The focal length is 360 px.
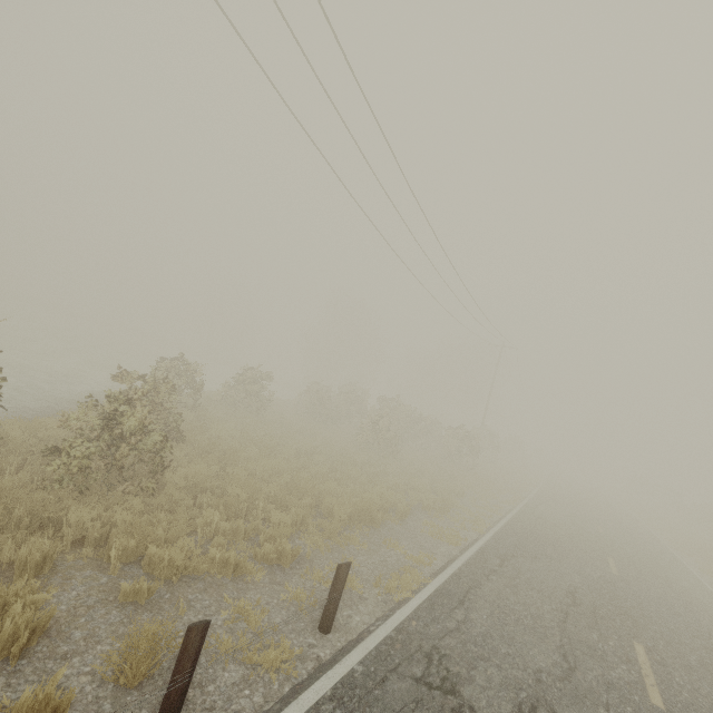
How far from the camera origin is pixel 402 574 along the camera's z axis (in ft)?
25.3

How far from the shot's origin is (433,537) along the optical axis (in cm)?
1037

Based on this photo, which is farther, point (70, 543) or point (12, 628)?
point (70, 543)

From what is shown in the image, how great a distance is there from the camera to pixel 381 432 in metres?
20.3

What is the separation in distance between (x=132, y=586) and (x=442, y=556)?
7280 millimetres

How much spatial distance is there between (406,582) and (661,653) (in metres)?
5.44

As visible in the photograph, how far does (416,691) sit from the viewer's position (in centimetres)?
442

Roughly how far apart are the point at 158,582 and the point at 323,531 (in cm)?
405

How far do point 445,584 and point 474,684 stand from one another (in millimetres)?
2735

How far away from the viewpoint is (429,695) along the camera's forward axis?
14.5 ft

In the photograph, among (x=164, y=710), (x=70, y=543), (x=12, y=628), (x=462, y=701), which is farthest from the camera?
(x=70, y=543)

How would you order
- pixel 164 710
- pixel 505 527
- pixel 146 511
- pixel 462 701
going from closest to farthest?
pixel 164 710, pixel 462 701, pixel 146 511, pixel 505 527

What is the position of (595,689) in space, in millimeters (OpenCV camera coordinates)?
(3663, 5098, 5465)

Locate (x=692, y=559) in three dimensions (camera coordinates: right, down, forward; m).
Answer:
(18.80, 11.38, 19.95)

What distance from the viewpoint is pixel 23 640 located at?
11.3 feet

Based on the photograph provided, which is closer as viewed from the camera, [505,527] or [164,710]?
[164,710]

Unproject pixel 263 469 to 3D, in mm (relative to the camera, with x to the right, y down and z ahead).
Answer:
(-2929, 3561, 11227)

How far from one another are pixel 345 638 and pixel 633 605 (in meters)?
8.89

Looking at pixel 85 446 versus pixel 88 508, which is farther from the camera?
pixel 85 446
